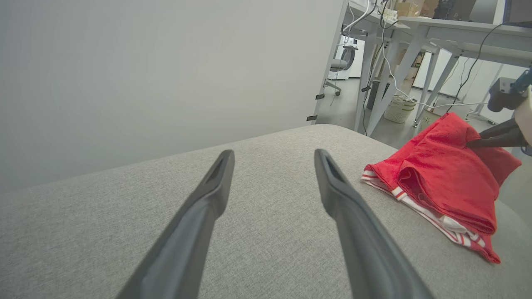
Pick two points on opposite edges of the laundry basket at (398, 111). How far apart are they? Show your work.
Physical size ~ 23.3 cm
Endpoints: (392, 121), (406, 99)
Apparent size = sqrt((406 - 392)**2 + (121 - 99)**2) = 26 px
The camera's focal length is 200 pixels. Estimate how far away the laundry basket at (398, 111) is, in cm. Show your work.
Depth = focal length * physical size / apparent size = 200 * 23.3 / 26 = 179.2 cm
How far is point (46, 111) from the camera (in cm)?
37.1
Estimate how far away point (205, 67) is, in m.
0.516
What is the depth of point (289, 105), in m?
0.754
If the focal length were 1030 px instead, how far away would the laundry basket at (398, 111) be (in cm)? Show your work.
Depth = focal length * physical size / apparent size = 1030 * 23.3 / 26 = 923.0 cm
